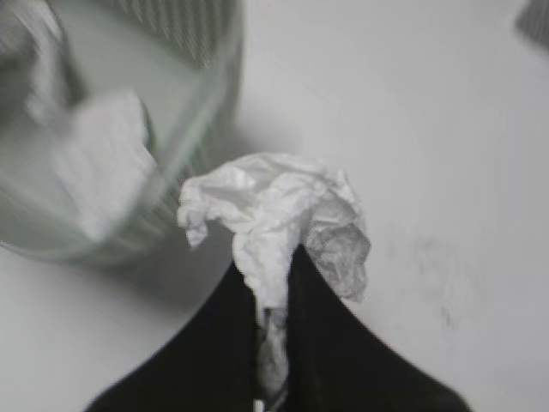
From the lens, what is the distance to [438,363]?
32.0 centimetres

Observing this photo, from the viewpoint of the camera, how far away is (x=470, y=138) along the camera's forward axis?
45.1 centimetres

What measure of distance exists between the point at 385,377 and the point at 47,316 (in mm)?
380

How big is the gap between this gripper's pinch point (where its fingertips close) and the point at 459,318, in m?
0.273

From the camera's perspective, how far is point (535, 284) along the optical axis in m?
0.347

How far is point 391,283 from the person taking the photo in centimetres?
36.3

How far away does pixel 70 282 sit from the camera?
0.382 meters

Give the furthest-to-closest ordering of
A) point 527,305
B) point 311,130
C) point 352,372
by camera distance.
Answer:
point 311,130, point 527,305, point 352,372

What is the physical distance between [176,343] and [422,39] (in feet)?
1.880

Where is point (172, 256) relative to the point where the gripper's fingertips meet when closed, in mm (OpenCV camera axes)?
(-94, 35, 268)

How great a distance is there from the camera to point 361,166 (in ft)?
1.446

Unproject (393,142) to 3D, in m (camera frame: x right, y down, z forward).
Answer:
(0.127, -0.052, 0.457)

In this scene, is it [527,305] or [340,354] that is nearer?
[340,354]

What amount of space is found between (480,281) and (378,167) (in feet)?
0.478

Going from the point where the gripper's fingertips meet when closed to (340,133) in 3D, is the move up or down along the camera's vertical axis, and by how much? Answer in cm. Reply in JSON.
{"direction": "up", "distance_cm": 8.9}

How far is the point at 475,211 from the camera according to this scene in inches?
15.61

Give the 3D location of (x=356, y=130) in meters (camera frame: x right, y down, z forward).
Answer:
(0.089, -0.066, 0.469)

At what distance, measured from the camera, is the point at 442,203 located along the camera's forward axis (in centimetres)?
40.6

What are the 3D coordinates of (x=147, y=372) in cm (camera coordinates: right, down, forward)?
(-2.0, 2.8, 6.4)

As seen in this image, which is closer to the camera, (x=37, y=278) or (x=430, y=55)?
(x=37, y=278)

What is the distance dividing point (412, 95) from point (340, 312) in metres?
0.458

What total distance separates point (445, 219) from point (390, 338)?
128 millimetres

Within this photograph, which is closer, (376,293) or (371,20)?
(376,293)

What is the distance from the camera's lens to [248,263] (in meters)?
0.102

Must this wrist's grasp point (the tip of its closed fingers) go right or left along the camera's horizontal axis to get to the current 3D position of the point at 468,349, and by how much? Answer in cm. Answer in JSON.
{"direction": "right", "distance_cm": 14.7}

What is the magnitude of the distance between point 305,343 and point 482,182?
1.302ft

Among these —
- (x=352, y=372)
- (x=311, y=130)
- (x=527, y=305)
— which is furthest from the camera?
(x=311, y=130)
